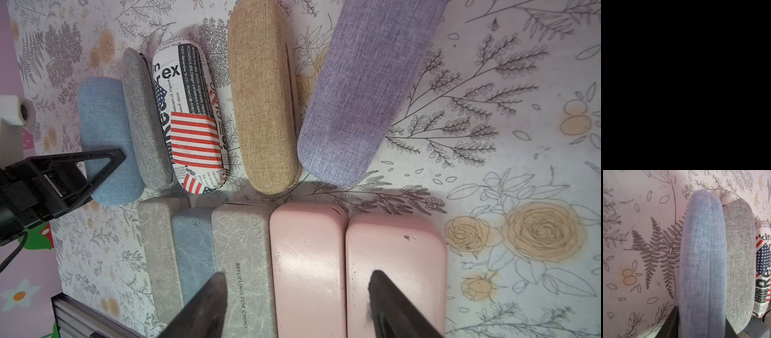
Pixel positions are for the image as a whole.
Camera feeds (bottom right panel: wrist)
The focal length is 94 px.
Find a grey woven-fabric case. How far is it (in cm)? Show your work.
Pixel: (739, 264)
Edges: (738, 199), (742, 330)
Size in the image = sqrt((742 - 738)**2 + (330 - 199)**2) = 131 px
Actual size ~ 15.9 cm
Distance from the camera = focal length * actual size / size in the image = 94 * 15.9 / 131 = 11.4 cm
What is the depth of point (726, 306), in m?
0.111
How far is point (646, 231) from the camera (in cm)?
8.5
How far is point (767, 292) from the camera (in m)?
0.155
